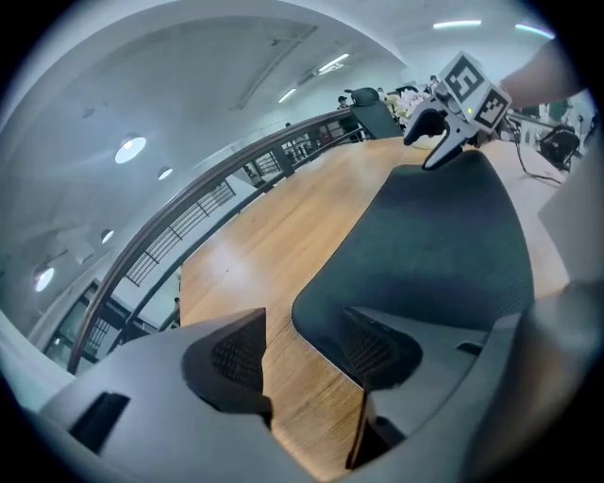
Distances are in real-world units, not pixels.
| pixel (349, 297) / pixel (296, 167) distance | 93.2 cm |
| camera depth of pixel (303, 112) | 522.0 cm |
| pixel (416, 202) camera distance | 19.5 cm |
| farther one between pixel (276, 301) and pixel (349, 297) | pixel (276, 301) |
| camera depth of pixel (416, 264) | 13.1 cm |
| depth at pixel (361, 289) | 14.2 cm |
